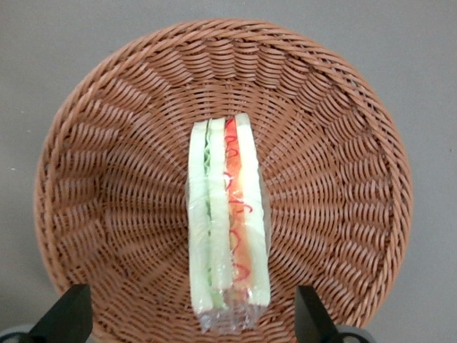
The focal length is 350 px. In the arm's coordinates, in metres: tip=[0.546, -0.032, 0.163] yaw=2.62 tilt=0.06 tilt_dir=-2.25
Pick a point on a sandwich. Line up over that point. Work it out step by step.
Sandwich: pixel (226, 224)
Where the gripper would land: (200, 255)
Offset right in the image ≈ 0.016 m
Offset up in the image ≈ 0.017 m
Image right, in the arm's axes = (cos(yaw), sin(yaw)) = (cos(2.62), sin(2.62)) = (-0.867, 0.498)
Image up, in the arm's axes = (-sin(yaw), cos(yaw)) = (-0.498, -0.867)
Move = offset right * image right + offset up * image up = 0.016 * (-0.867, 0.498) + 0.017 * (-0.498, -0.867) = (-0.022, -0.007) m
New position = tip + move = (0.546, -0.032) + (-0.022, -0.007) = (0.524, -0.039) m
Distance to move = sqrt((-0.022)^2 + (-0.007)^2) = 0.023 m
Lined up already (within 0.02 m)? 0.023 >= 0.02, so no
